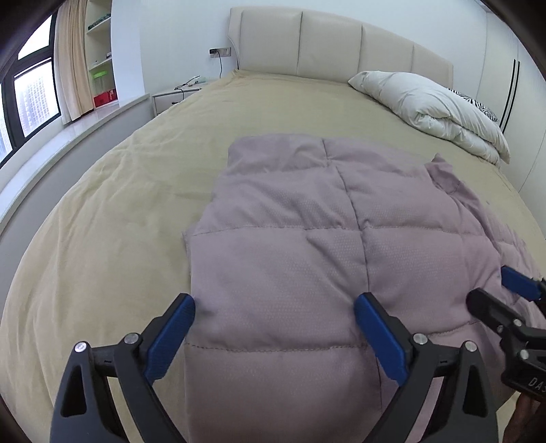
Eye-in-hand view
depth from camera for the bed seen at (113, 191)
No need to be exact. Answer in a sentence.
The bed seen at (113, 191) lies at roughly 245mm from the camera.

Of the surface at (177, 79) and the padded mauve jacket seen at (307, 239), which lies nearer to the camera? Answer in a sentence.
Weighing the surface at (177, 79) against the padded mauve jacket seen at (307, 239) for camera distance, the nearer is the padded mauve jacket seen at (307, 239).

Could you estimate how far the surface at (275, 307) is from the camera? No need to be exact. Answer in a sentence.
The surface at (275, 307) sits 112mm from the camera.

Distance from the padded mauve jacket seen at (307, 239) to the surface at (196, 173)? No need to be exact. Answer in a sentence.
The actual distance between the surface at (196, 173) and the padded mauve jacket seen at (307, 239) is close to 210mm.

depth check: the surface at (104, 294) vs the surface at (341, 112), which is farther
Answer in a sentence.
From the camera's viewpoint, the farther of the surface at (104, 294) and the surface at (341, 112) is the surface at (341, 112).

